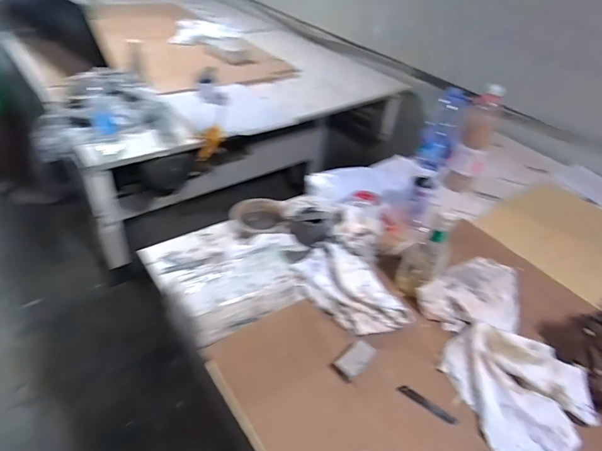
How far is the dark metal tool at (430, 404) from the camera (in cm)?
63.7
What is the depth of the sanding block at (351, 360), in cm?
66.9
